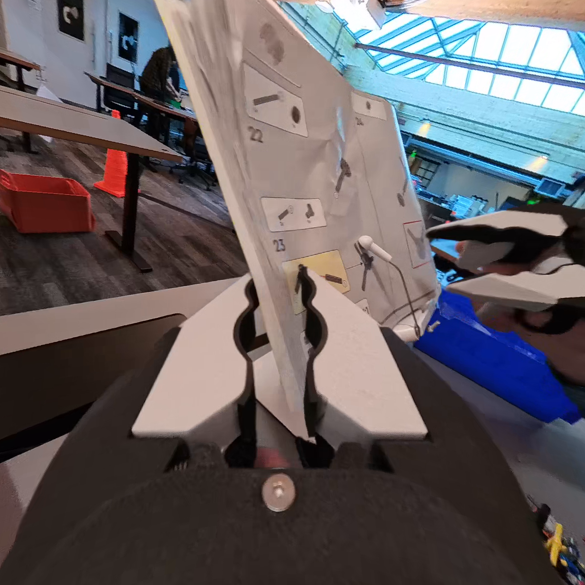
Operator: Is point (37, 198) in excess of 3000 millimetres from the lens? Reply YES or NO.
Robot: NO
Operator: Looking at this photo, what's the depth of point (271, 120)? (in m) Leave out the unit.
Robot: 0.148
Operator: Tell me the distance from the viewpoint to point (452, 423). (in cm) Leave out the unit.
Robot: 6.5
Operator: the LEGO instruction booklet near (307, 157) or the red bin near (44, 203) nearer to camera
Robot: LEGO instruction booklet
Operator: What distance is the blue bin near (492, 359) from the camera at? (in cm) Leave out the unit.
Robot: 53.7
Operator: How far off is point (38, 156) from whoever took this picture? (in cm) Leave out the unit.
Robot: 277.7
